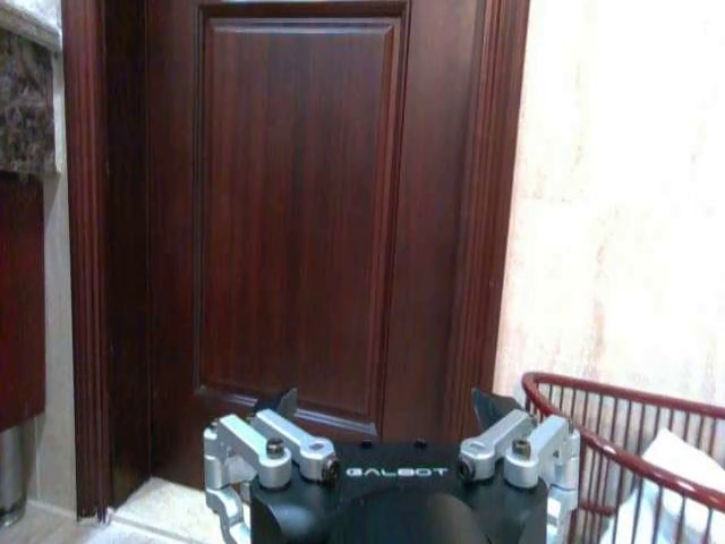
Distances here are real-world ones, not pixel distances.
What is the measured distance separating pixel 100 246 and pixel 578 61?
0.88m

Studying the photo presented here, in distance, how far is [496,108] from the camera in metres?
0.55

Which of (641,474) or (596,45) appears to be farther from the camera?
(596,45)

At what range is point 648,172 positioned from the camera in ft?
1.76

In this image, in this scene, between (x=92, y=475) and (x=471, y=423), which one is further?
(x=92, y=475)

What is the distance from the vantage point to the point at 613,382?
22.49 inches

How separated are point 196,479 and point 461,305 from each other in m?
0.68

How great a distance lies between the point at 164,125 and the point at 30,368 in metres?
0.48

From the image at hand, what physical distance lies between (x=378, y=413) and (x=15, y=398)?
747 mm

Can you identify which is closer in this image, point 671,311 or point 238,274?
point 671,311

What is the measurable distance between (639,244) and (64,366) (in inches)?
43.49

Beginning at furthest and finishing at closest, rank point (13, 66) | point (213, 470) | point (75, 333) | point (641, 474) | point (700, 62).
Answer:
point (75, 333) > point (13, 66) > point (700, 62) > point (641, 474) > point (213, 470)

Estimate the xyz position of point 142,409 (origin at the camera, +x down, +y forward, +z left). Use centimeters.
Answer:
(22.5, 83.7, 52.4)

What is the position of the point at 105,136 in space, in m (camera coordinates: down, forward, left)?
(-0.210, 0.702, 0.512)

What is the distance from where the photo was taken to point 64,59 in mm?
680

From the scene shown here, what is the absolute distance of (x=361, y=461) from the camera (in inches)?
5.47

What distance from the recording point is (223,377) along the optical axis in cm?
81.8

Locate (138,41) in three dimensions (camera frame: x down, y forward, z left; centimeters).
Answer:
(-37.3, 75.0, 47.9)

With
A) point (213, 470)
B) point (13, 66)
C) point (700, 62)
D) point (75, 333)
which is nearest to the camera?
point (213, 470)

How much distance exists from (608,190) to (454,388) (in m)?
0.33

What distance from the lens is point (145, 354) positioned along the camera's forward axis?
0.83 m

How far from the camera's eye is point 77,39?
67.5 cm

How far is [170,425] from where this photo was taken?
848 millimetres
